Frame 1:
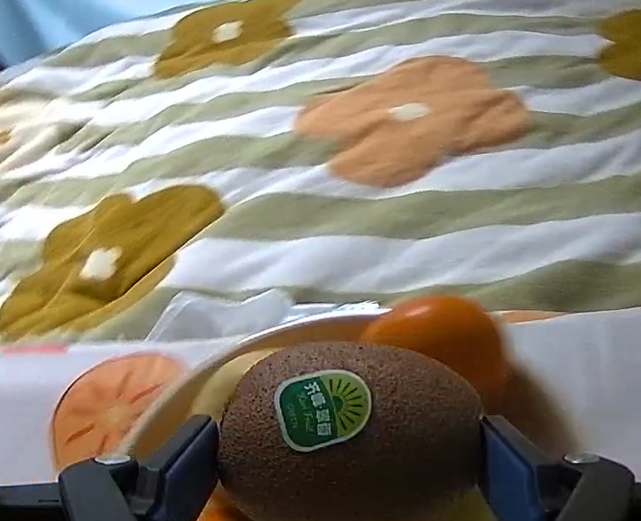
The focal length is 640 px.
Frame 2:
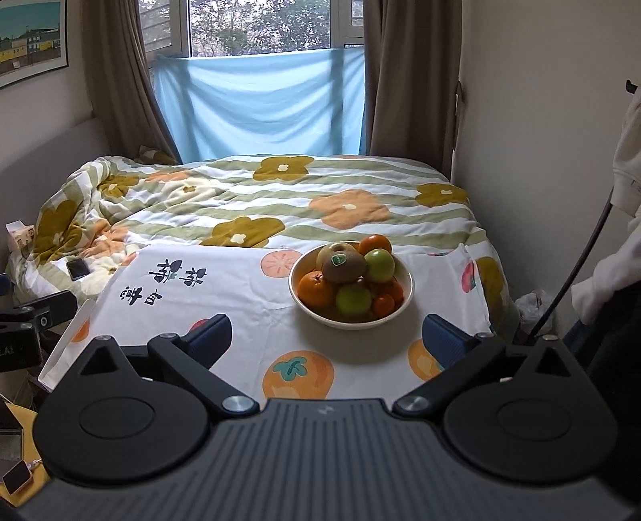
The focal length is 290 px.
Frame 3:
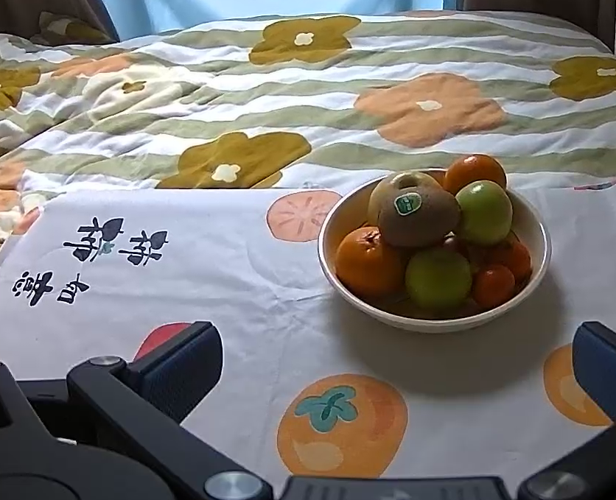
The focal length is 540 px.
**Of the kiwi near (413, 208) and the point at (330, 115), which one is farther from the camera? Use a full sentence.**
Seen from the camera, of the point at (330, 115) and the kiwi near (413, 208) the further one is the point at (330, 115).

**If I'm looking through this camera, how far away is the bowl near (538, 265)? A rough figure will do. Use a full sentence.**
Looking through the camera, the bowl near (538, 265) is about 422 millimetres away.

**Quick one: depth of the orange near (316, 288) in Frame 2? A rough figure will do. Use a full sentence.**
The camera is separated from the orange near (316, 288) in Frame 2 by 426 millimetres.

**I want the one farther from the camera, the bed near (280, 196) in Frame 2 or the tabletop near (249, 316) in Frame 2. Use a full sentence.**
Comparing the bed near (280, 196) in Frame 2 with the tabletop near (249, 316) in Frame 2, the object at greater depth is the bed.

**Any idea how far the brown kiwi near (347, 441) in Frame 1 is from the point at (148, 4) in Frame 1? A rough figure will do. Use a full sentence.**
Going straight from the brown kiwi near (347, 441) in Frame 1 to the point at (148, 4) in Frame 1 covers 1569 millimetres.

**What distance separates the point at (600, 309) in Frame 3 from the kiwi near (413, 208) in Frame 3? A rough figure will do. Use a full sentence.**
A string stretched from the point at (600, 309) in Frame 3 to the kiwi near (413, 208) in Frame 3 would measure 182 millimetres.

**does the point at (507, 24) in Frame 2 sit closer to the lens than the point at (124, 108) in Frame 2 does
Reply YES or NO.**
YES

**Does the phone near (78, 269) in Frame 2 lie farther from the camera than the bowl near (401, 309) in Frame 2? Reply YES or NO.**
YES

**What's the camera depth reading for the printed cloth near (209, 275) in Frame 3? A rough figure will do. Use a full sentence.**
By my estimate, the printed cloth near (209, 275) in Frame 3 is 509 millimetres from the camera.

